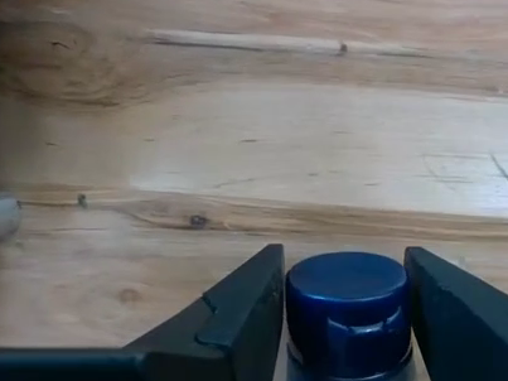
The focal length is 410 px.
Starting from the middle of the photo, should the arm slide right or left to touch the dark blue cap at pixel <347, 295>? right
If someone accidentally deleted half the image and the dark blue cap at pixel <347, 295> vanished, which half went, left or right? right
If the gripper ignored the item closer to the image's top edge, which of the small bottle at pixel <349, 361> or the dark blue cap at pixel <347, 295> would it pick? the small bottle
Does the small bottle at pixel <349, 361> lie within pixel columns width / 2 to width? yes
